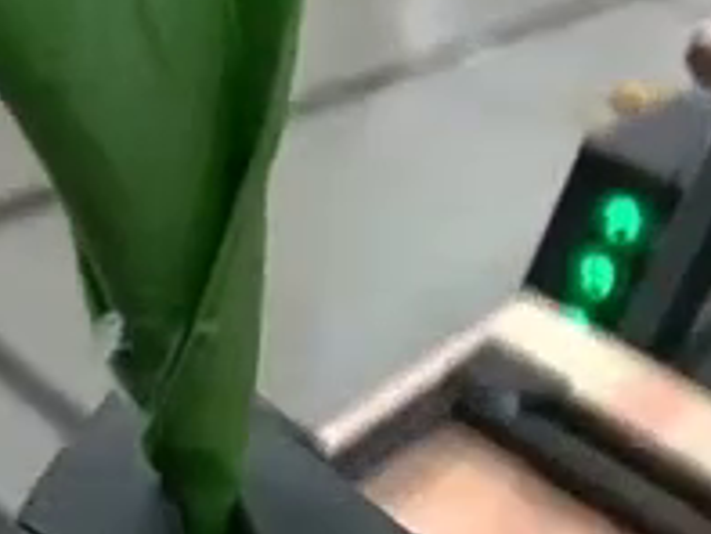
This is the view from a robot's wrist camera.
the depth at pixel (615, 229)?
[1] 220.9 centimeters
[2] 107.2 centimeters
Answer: 1
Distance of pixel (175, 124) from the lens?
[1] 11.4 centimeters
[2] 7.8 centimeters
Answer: 2
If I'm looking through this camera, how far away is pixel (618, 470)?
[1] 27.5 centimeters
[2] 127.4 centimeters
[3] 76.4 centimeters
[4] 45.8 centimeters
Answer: 3
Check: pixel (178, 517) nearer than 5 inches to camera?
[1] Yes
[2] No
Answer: 1
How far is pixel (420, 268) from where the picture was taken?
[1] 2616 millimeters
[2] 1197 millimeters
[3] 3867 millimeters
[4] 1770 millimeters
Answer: 1
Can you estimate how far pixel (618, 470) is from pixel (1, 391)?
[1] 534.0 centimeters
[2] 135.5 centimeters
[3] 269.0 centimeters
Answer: 2
